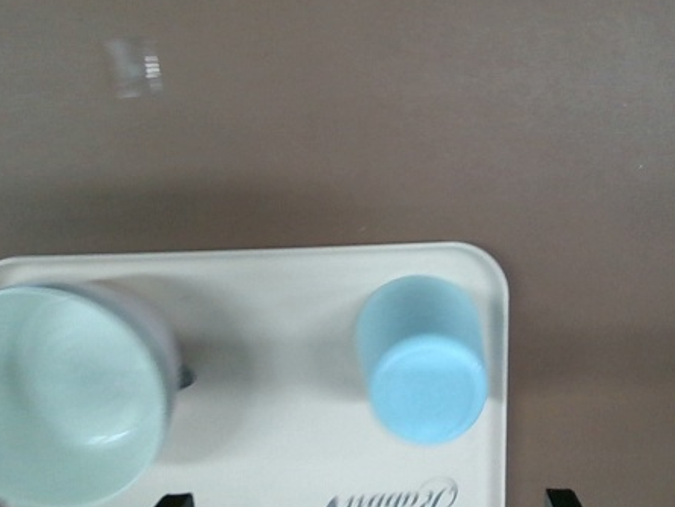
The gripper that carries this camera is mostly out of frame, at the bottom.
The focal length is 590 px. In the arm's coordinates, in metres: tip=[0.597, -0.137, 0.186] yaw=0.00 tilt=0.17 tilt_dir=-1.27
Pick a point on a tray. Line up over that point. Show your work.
Tray: at (311, 497)
Going straight down, the gripper lands at: (374, 355)
Gap right in the picture ≈ -0.046 m
Gap up in the picture ≈ -0.125 m
Picture right, in the arm's axes = (cos(yaw), sin(yaw)) = (cos(0.00), sin(0.00)) = (1.000, 0.000)
Picture up, in the arm's axes = (-sin(yaw), cos(yaw)) = (0.000, 1.000)
Move = gap right · picture right + gap up · picture up = -0.046 · (1.000, 0.000) + (-0.125) · (0.000, 1.000) = (-0.046, -0.125) m
New position = tip + move = (0.597, -0.137) + (-0.046, -0.125) = (0.551, -0.262) m
Distance to move = √((-0.046)² + (-0.125)²) = 0.133 m
Lined up already (within 0.02 m)? 0.133 ≥ 0.02, so no
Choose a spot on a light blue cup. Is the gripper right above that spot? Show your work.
Light blue cup: at (420, 330)
Going straight down, the gripper lands at: (374, 355)
Gap right in the picture ≈ 0.021 m
Gap up in the picture ≈ 0.012 m
Picture right, in the arm's axes = (cos(yaw), sin(yaw)) = (cos(0.00), sin(0.00)) = (1.000, 0.000)
Picture up, in the arm's axes = (-sin(yaw), cos(yaw)) = (0.000, 1.000)
Move = gap right · picture right + gap up · picture up = 0.021 · (1.000, 0.000) + 0.012 · (0.000, 1.000) = (0.021, 0.012) m
New position = tip + move = (0.597, -0.137) + (0.021, 0.012) = (0.618, -0.125) m
Distance to move = √(0.021² + 0.012²) = 0.024 m
Lined up (within 0.02 m)? 0.024 ≥ 0.02, so no
